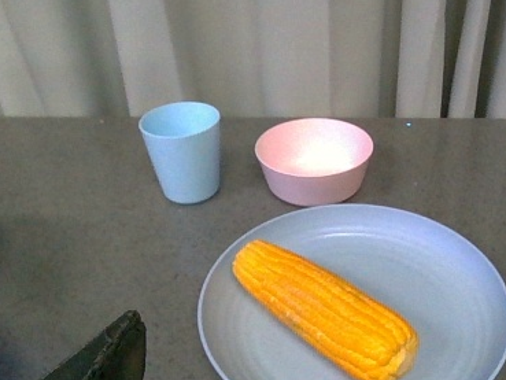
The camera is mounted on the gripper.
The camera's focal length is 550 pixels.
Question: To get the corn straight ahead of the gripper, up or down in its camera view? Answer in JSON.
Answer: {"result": "down"}

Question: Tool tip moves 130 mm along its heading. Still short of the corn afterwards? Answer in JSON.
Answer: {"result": true}

